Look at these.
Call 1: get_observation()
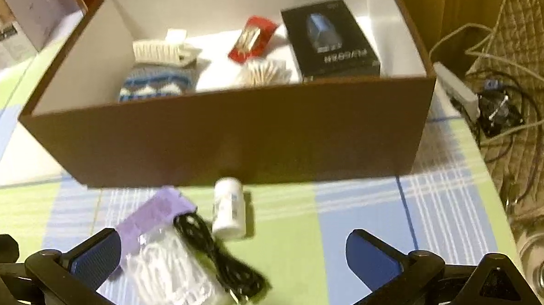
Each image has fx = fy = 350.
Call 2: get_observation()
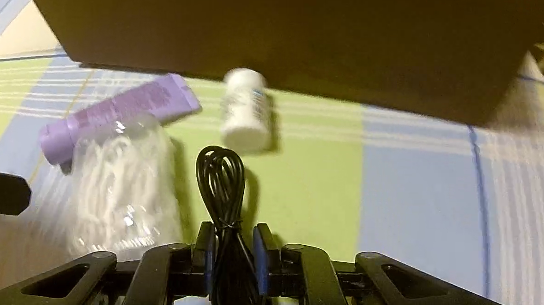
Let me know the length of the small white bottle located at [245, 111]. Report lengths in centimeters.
5.3 cm
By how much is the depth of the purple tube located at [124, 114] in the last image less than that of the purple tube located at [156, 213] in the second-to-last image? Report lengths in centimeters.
8.8 cm
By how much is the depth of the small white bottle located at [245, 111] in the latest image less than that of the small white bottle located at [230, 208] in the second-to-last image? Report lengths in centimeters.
8.6 cm
